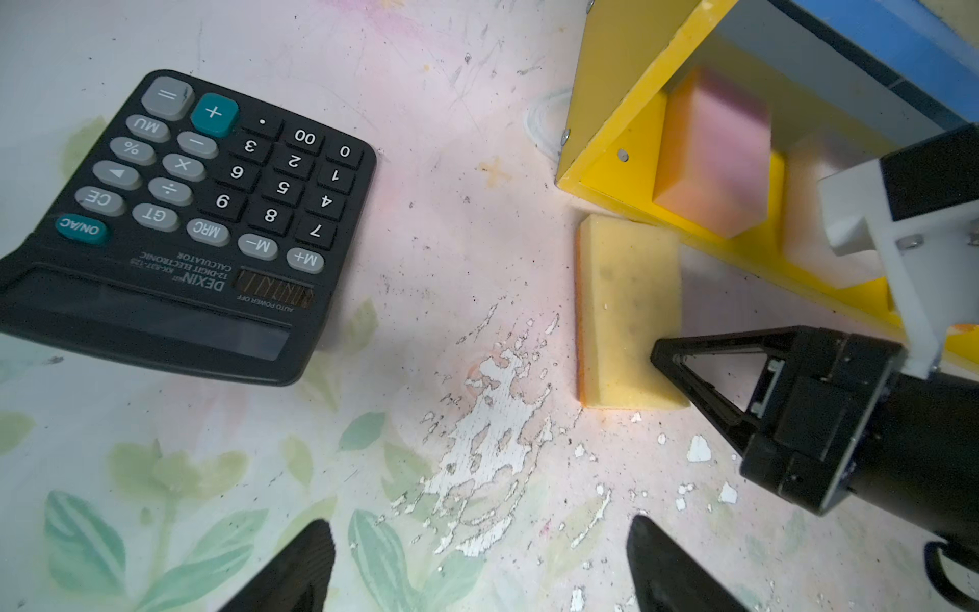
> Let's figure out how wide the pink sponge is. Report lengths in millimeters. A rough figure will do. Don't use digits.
seventy-six millimetres
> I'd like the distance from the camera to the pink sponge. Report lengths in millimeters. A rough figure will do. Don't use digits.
two hundred thirty-five millimetres
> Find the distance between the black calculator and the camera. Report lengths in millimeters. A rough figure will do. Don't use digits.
one hundred sixty-one millimetres
